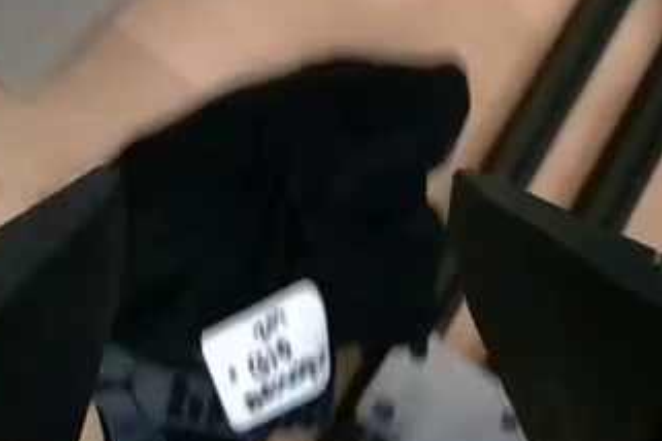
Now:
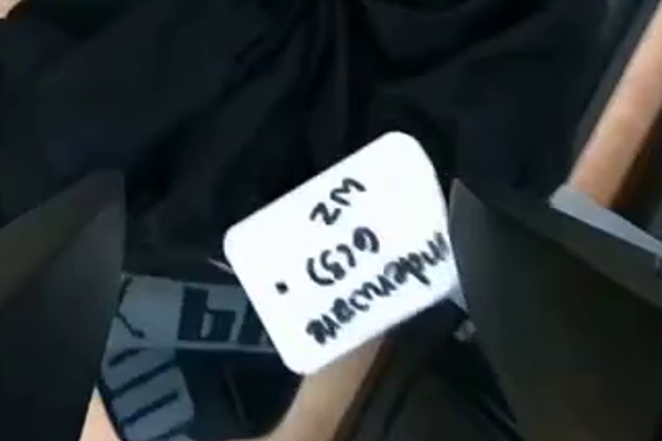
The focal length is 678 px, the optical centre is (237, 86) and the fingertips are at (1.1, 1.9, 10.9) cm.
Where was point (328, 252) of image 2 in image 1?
[261, 350]
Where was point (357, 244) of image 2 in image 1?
[278, 347]
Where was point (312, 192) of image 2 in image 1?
[254, 312]
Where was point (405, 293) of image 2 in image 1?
[302, 385]
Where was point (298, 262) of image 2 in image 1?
[243, 355]
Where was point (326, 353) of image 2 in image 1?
[255, 417]
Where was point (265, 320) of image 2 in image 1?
[220, 394]
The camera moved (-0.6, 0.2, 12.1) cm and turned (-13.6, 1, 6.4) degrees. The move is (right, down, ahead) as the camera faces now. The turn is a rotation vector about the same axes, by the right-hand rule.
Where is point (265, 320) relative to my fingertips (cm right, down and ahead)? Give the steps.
Same point in image 1: (220, 394)
Lens distortion: small
Corrected for the turn = (220, 394) rotated by (13.6, -1, -6.4) degrees = (233, 217)
Disparity in y = 217 − 320 = -103 px
Pixels from centre = 217 − 86 = 131 px
Depth = (focal length × move down − pixels from centre × move ahead) ÷ disparity = (678 × 0.2 − 131 × 12.1) ÷ (-103) = (135.6 − 1585.1) ÷ (-103) = -1449.5 ÷ (-103) = 14.1 cm
Right of the camera = (x − centre x) × depth ÷ focal length = (265 − 237) × 14.1 ÷ 678 = 0.6 cm
Down from the camera = (y − centre y) × depth ÷ focal length = (320 − 86) × 14.1 ÷ 678 = 4.9 cm
Offset = (right, down, depth) − fingertips = (0.6, 4.9, 14.1) − (1.1, 1.9, 10.9) = (-0.5, 3.0, 3.2) cm
Between the fingers? no
